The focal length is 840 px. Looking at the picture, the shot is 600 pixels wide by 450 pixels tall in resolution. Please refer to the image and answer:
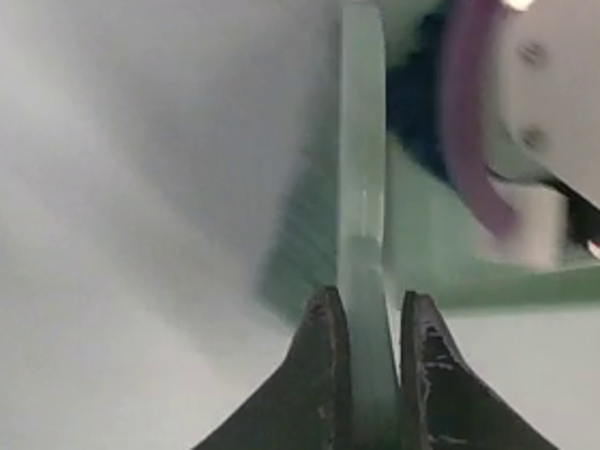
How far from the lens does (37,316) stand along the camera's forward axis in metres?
0.308

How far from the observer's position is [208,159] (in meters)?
0.299

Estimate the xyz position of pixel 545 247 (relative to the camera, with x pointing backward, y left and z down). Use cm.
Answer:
(-18.8, -5.7, 0.5)

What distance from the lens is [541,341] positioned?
0.312m

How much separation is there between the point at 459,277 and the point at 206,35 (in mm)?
124

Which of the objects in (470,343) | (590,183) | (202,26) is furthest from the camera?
(470,343)

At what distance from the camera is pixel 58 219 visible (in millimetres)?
302

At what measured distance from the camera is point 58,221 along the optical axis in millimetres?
302

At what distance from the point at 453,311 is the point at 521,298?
0.088 ft

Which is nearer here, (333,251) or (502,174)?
(502,174)

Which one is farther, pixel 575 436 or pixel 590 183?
pixel 575 436

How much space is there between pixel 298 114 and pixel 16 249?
109 millimetres

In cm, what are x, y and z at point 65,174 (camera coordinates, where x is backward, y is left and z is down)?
(-29.9, 8.0, -1.8)

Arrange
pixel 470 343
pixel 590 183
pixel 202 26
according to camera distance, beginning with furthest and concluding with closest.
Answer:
pixel 470 343 > pixel 202 26 > pixel 590 183

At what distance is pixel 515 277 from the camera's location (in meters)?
0.305

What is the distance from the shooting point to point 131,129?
0.974 feet

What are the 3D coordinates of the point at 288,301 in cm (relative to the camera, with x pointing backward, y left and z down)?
(-30.8, 0.4, 2.8)

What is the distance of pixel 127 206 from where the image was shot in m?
0.302

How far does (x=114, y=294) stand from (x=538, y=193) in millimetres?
172

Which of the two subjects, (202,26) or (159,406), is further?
(159,406)

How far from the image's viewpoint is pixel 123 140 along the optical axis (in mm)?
297

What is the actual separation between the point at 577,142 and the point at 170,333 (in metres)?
0.178

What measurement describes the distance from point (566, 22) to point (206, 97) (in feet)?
0.484
